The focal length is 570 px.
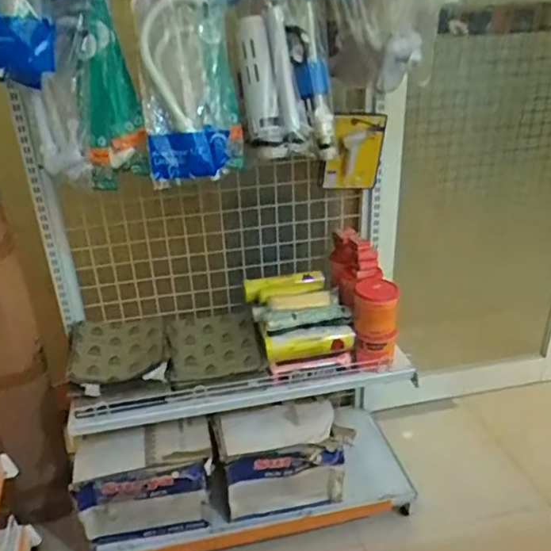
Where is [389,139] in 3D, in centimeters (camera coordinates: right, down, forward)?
(33.7, -40.1, 172.0)

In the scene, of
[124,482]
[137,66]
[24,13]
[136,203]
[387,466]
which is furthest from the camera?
[387,466]

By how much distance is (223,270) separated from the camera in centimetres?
177.2

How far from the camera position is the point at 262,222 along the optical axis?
5.652 feet

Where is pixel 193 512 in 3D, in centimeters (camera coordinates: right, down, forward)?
(-23.0, 66.3, 157.4)

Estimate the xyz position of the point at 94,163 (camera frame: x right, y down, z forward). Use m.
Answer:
(-0.395, -0.244, 1.246)

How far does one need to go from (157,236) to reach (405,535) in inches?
48.35

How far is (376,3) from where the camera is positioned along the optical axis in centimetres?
122.9

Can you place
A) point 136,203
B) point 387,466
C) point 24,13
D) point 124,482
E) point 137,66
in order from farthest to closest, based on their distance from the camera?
point 387,466 → point 136,203 → point 124,482 → point 137,66 → point 24,13

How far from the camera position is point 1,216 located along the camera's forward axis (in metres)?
1.554

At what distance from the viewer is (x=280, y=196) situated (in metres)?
1.704

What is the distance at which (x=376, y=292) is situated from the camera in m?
1.559

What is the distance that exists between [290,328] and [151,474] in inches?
20.62

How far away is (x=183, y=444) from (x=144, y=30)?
1026 millimetres

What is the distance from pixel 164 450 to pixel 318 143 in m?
0.889

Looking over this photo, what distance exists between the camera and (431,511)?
1.871m

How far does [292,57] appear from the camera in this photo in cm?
126.1

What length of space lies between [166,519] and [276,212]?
93.3 centimetres

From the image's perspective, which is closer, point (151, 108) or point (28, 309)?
point (151, 108)

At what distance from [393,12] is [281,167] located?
0.533 metres

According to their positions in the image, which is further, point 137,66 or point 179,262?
point 179,262

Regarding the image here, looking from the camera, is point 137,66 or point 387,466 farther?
point 387,466

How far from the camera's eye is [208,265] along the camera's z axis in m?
1.758
